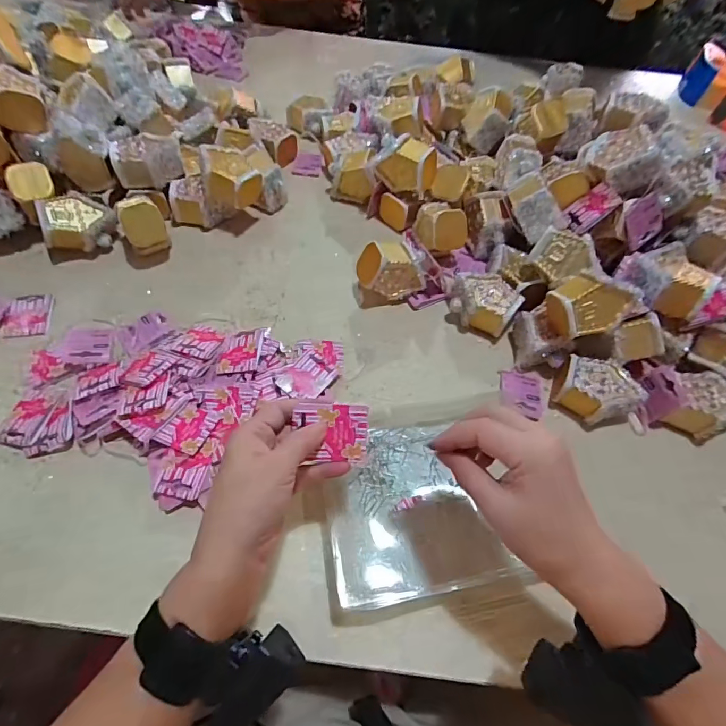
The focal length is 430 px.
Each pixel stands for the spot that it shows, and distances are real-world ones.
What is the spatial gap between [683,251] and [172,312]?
25.57 inches

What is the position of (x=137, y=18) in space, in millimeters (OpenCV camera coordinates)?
(-445, -681, 841)

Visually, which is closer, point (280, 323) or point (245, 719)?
point (245, 719)

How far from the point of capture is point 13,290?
0.517 metres

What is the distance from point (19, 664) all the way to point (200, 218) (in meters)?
0.587

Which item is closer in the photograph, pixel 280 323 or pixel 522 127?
pixel 280 323

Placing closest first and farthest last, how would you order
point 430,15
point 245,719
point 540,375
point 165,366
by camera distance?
point 245,719 → point 165,366 → point 540,375 → point 430,15

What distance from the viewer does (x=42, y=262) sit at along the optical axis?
0.548m

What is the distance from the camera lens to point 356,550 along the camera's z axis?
1.289ft

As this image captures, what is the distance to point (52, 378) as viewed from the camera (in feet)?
1.499

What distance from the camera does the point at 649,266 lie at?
0.478 metres

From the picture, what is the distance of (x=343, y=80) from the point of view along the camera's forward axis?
78.5cm

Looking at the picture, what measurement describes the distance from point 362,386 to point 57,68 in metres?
0.624

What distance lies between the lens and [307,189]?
66.7 centimetres

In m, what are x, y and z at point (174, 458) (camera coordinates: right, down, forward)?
(-0.180, 0.091, 0.406)

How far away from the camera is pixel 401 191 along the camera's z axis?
597mm

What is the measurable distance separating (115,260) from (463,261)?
468mm

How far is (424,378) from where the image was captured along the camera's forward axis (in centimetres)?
48.9

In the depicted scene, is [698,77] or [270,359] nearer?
[270,359]

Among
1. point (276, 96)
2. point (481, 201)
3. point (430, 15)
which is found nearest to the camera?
point (481, 201)

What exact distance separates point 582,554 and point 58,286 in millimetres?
608

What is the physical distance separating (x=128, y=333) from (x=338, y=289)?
0.257 metres

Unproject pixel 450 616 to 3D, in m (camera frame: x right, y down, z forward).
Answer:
(0.076, 0.219, 0.368)
